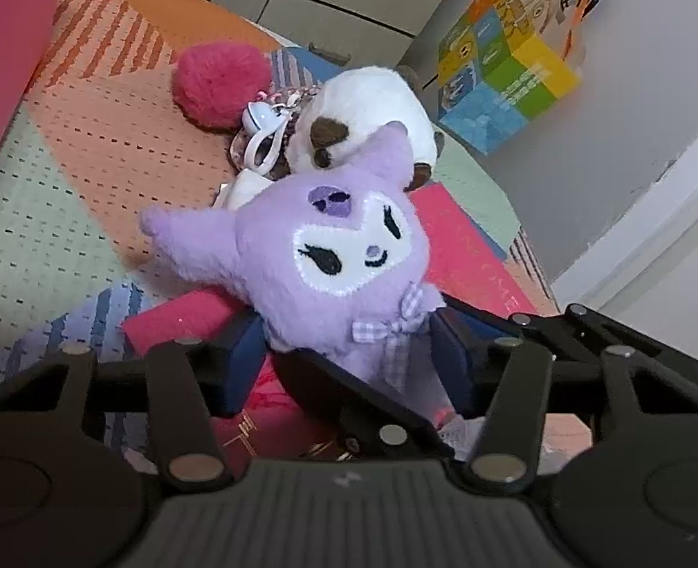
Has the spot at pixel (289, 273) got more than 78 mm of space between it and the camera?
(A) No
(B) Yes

(B) Yes

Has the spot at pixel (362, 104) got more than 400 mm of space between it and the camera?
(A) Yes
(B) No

(B) No

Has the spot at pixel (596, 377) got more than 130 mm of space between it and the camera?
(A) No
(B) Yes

(A) No

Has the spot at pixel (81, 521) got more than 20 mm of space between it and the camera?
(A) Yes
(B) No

(A) Yes

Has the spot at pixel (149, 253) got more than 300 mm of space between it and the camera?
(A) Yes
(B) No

(B) No

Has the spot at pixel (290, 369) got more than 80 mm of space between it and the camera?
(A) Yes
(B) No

(A) Yes

